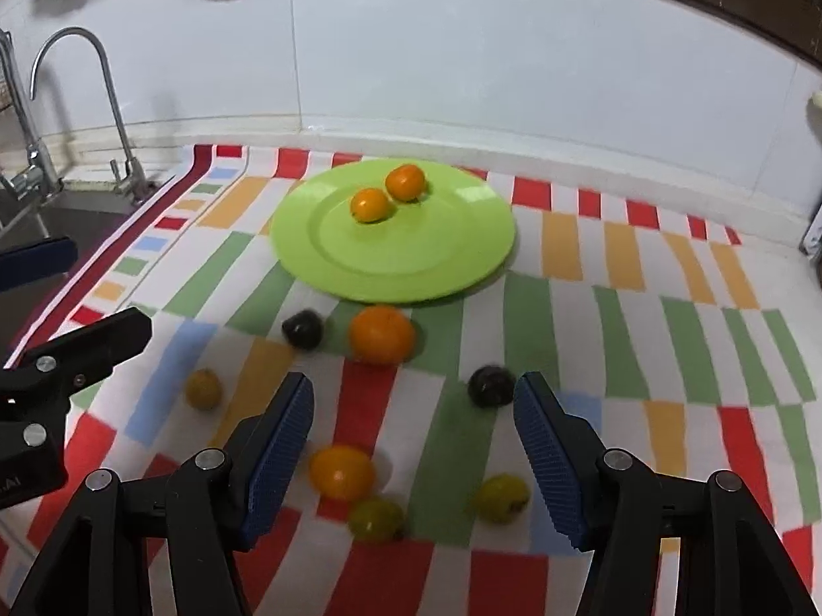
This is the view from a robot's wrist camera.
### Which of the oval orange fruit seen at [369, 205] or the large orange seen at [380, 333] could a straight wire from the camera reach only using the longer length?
The oval orange fruit.

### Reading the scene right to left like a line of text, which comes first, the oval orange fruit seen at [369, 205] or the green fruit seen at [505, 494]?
The green fruit.

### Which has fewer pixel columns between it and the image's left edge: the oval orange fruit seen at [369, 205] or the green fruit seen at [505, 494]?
The oval orange fruit.

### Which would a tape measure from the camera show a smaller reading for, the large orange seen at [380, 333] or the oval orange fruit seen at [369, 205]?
The large orange.

